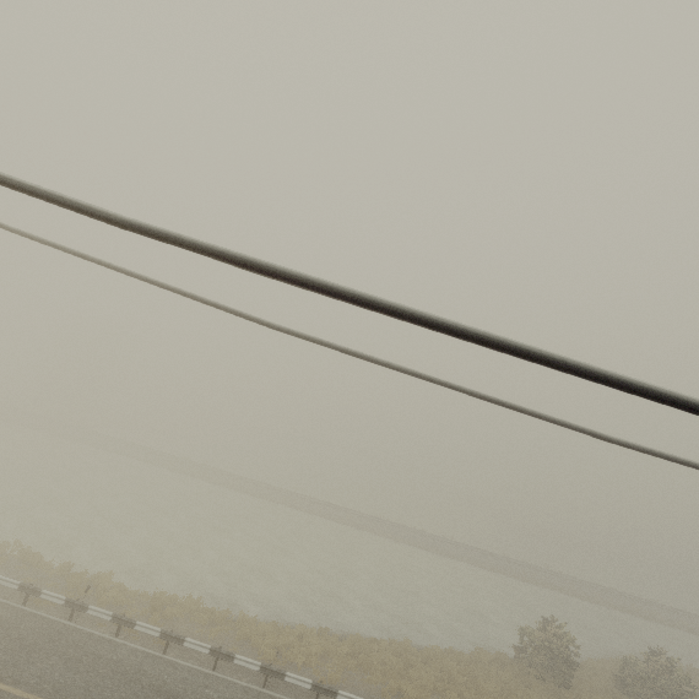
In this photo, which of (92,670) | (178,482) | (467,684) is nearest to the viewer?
(92,670)

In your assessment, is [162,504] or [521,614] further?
[162,504]

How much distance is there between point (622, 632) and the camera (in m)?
31.6

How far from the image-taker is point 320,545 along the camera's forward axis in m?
34.8

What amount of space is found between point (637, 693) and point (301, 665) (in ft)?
58.9

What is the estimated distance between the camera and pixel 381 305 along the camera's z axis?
6.56 feet

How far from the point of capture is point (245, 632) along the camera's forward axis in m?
17.3

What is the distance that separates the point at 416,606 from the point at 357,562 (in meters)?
7.18

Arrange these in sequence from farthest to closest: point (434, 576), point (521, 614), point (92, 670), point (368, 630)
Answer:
point (434, 576) > point (521, 614) > point (368, 630) > point (92, 670)

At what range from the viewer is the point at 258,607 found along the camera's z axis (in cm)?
2100

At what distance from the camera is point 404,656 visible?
18.5m

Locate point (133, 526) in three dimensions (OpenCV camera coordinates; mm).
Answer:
(-15272, 12642, 28151)

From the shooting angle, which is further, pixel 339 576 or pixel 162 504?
pixel 162 504

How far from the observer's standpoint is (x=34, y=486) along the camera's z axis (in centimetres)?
3098

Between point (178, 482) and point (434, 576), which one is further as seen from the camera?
point (178, 482)

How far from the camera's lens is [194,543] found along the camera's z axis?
27932 mm

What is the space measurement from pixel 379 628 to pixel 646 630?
29.3 m
